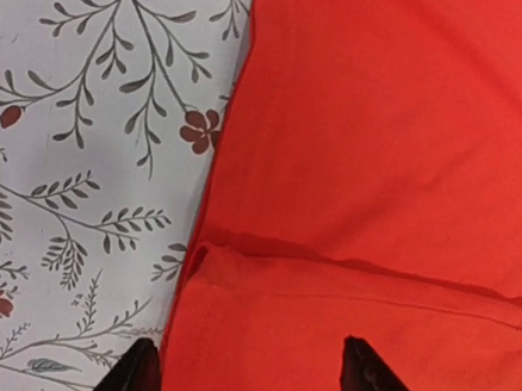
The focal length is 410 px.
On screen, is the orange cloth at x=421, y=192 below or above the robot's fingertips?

above

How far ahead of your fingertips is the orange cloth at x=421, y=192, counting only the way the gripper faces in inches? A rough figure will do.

4

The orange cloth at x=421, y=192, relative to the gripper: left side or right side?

right

